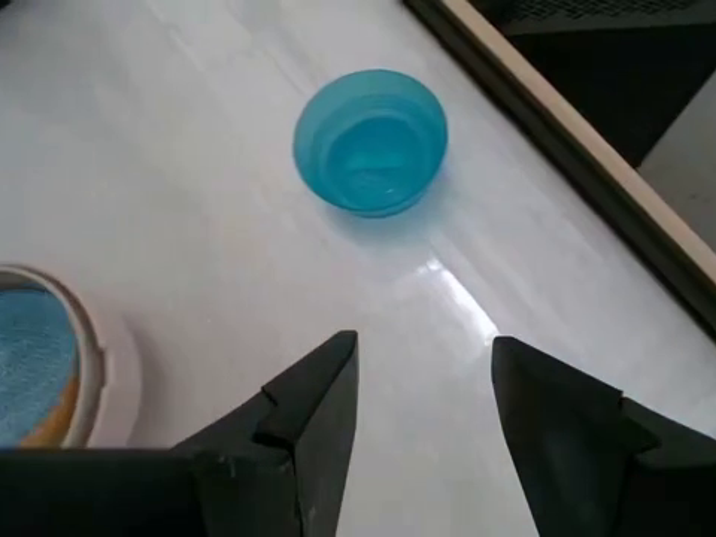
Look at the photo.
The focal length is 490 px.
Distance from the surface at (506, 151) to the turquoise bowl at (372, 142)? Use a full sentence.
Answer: The straight-line distance between the turquoise bowl at (372, 142) and the surface at (506, 151) is 0.12 m.
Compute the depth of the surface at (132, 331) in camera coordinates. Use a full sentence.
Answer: The surface at (132, 331) sits 0.43 m from the camera.
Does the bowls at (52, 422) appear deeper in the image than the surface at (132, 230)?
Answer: no
